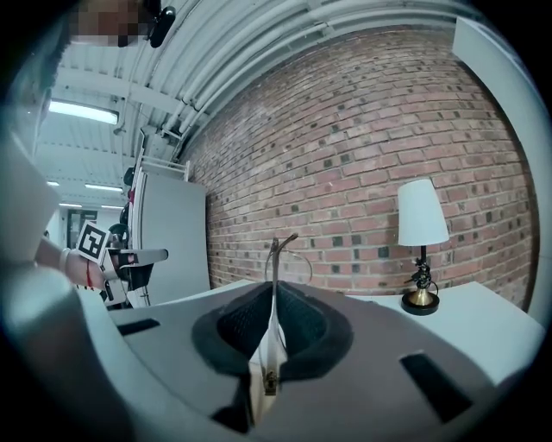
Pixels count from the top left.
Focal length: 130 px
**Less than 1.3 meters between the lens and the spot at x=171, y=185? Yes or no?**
yes

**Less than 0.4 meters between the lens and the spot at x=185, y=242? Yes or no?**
no

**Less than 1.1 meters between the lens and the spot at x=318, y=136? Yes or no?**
yes

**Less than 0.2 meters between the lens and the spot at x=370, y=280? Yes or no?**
no

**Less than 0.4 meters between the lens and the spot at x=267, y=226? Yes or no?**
no

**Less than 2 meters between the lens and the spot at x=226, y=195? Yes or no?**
yes

